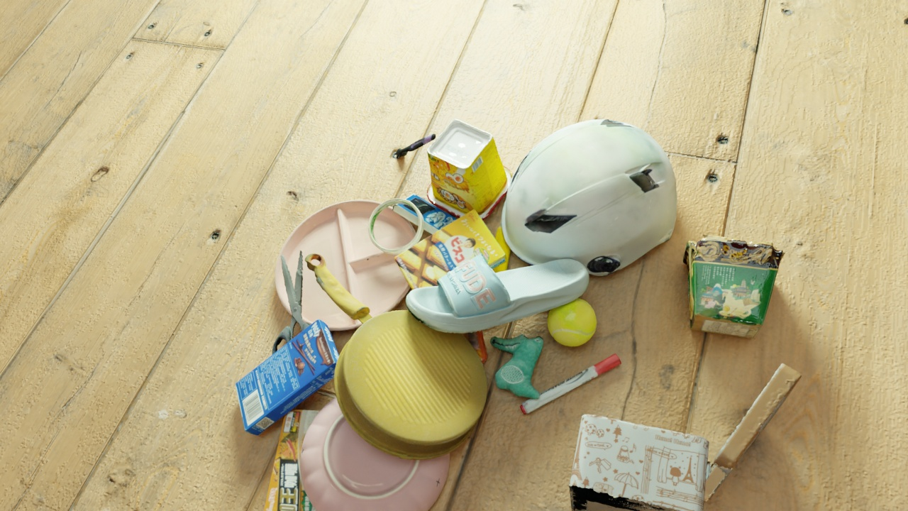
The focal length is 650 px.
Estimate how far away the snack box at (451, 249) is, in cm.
93.8
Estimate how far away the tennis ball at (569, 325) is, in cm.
87.0
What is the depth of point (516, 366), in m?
0.860
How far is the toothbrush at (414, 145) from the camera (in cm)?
103.1
